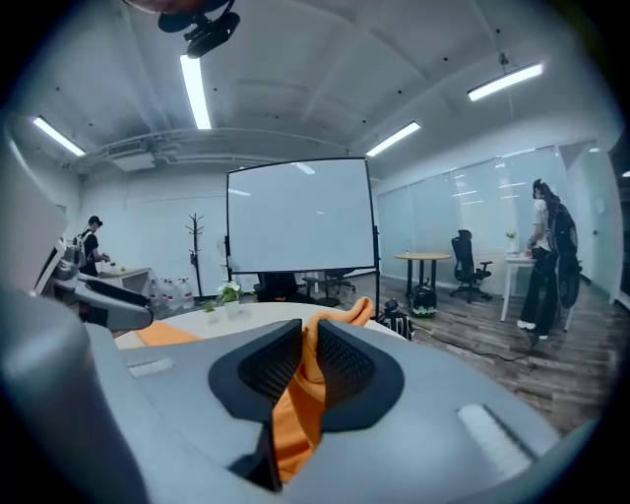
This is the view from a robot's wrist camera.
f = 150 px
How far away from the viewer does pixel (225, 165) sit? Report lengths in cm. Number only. 272.5
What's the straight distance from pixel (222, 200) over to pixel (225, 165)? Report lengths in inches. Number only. 31.8
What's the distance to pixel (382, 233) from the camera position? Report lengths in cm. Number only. 402.4
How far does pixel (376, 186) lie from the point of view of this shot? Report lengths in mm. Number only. 4068
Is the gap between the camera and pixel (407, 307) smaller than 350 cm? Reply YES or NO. YES.
